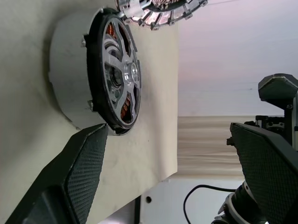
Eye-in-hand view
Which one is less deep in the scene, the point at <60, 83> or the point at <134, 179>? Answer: the point at <60, 83>
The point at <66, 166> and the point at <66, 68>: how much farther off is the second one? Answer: 3.4 cm
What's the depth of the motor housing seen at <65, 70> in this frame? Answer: 9.5 cm
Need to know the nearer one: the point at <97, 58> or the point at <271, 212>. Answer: the point at <271, 212>
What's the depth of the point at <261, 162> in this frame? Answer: 7.5 cm
